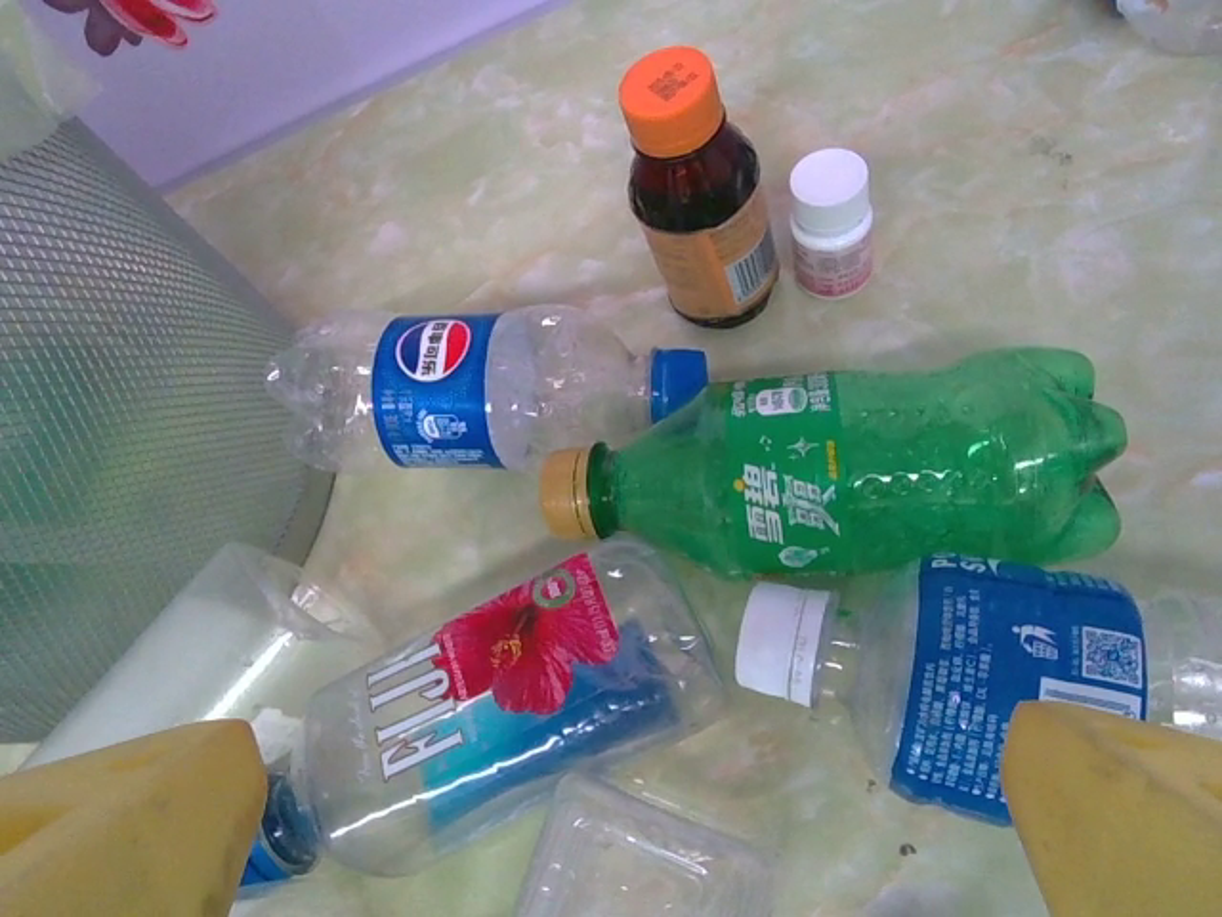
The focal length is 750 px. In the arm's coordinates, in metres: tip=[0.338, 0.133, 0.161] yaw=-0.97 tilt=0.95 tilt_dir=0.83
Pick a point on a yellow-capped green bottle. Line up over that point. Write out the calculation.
Yellow-capped green bottle: pixel (821, 472)
Where the gripper would land: (781, 802)
Error right in the image ≈ 0.026 m
Error up in the image ≈ 0.075 m
Image right, in the arm's axes = (cos(yaw), sin(yaw)) = (cos(-0.97), sin(-0.97)) = (0.565, -0.825)
Image up, in the arm's axes = (-sin(yaw), cos(yaw)) = (0.825, 0.565)
Move = error right × image right + error up × image up = 0.026 × (0.565, -0.825) + 0.075 × (0.825, 0.565) = (0.077, 0.021) m
Goal = tip + move = (0.338, 0.133) + (0.077, 0.021) = (0.415, 0.154) m
Distance to move = √(0.077² + 0.021²) = 0.080 m
Lined up before the move (within 0.02 m)? 0.080 ≥ 0.02, so no
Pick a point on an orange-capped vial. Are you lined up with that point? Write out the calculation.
Orange-capped vial: pixel (694, 186)
Where the gripper would land: (781, 802)
Error right in the image ≈ 0.003 m
Error up in the image ≈ 0.170 m
Image right, in the arm's axes = (cos(yaw), sin(yaw)) = (cos(-0.97), sin(-0.97)) = (0.565, -0.825)
Image up, in the arm's axes = (-sin(yaw), cos(yaw)) = (0.825, 0.565)
Move = error right × image right + error up × image up = 0.003 × (0.565, -0.825) + 0.170 × (0.825, 0.565) = (0.142, 0.094) m
Goal = tip + move = (0.338, 0.133) + (0.142, 0.094) = (0.480, 0.227) m
Distance to move = √(0.142² + 0.094²) = 0.170 m
Lined up (within 0.02 m)? 0.170 ≥ 0.02, so no
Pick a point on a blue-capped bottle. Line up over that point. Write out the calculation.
Blue-capped bottle: pixel (503, 390)
Where the gripper would land: (781, 802)
Error right in the image ≈ -0.070 m
Error up in the image ≈ 0.124 m
Image right, in the arm's axes = (cos(yaw), sin(yaw)) = (cos(-0.97), sin(-0.97)) = (0.565, -0.825)
Image up, in the arm's axes = (-sin(yaw), cos(yaw)) = (0.825, 0.565)
Move = error right × image right + error up × image up = -0.070 × (0.565, -0.825) + 0.124 × (0.825, 0.565) = (0.063, 0.128) m
Goal = tip + move = (0.338, 0.133) + (0.063, 0.128) = (0.401, 0.261) m
Distance to move = √(0.063² + 0.128²) = 0.143 m
Lined up before the move (within 0.02 m)? 0.143 ≥ 0.02, so no
